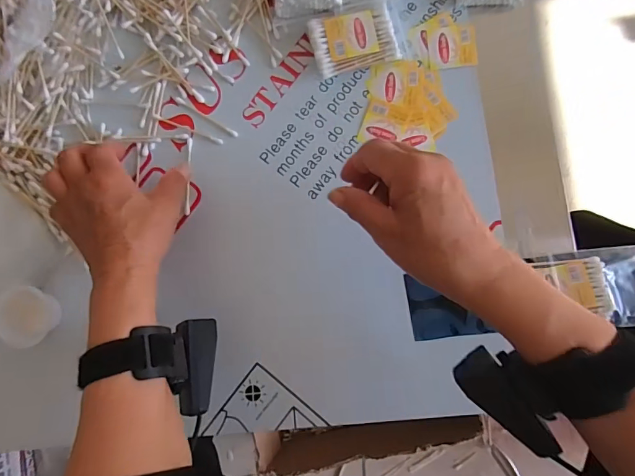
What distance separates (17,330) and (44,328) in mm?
21

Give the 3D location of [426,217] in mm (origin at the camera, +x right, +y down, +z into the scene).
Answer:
(64, -12, 248)

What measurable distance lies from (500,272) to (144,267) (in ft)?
0.78

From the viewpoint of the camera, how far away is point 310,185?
0.39 m

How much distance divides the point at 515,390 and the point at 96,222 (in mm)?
309

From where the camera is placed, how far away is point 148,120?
1.316 feet

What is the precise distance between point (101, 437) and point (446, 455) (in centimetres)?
71.1

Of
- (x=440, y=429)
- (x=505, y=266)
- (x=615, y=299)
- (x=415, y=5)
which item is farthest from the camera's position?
(x=440, y=429)

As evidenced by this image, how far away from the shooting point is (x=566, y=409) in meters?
0.25

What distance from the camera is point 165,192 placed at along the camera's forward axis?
33.4 centimetres

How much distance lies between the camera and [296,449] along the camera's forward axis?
68.2 centimetres

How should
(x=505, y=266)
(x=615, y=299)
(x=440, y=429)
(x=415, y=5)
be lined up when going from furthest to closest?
(x=440, y=429)
(x=415, y=5)
(x=615, y=299)
(x=505, y=266)

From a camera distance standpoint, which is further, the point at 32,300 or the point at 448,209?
the point at 32,300

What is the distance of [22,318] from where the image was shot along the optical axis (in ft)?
1.21

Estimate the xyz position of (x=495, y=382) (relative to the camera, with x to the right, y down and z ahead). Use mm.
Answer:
(112, 90, 267)

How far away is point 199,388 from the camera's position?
31.3cm

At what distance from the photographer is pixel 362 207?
0.28 meters

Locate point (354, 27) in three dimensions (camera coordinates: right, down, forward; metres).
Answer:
(0.033, -0.190, 0.372)

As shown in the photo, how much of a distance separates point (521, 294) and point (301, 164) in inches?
8.82

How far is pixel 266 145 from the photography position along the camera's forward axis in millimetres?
393

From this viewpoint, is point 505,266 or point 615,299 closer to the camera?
point 505,266

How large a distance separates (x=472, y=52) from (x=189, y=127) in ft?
0.90
